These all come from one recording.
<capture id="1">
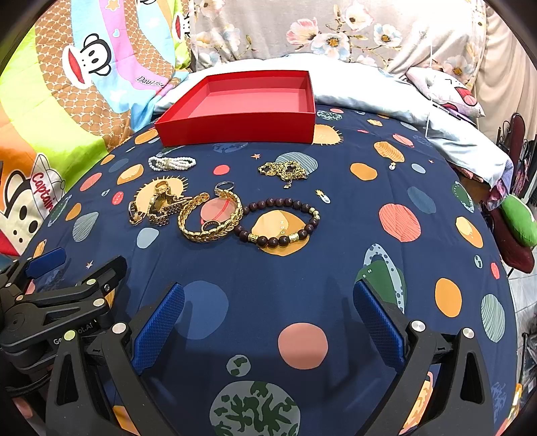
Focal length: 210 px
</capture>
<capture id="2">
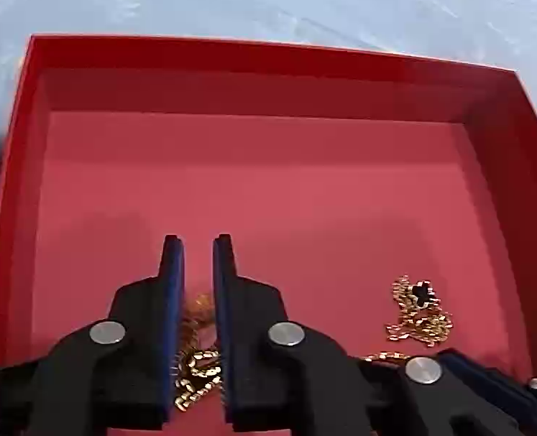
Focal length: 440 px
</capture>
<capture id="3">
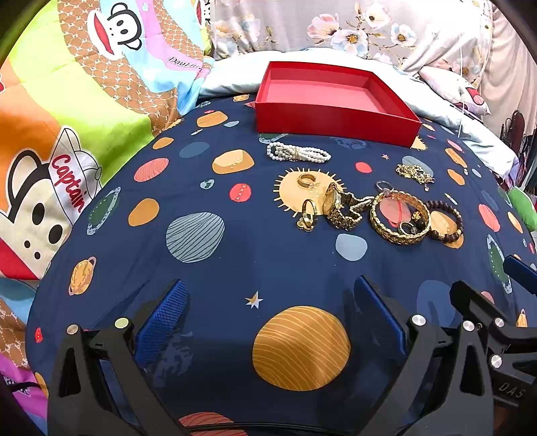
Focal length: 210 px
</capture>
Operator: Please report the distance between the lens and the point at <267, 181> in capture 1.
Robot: 21.4 cm
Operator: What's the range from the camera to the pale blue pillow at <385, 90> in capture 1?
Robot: 54.2 cm
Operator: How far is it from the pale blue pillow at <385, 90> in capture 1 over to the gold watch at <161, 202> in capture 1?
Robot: 78.3 cm
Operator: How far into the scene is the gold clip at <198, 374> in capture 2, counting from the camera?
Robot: 15.1 cm
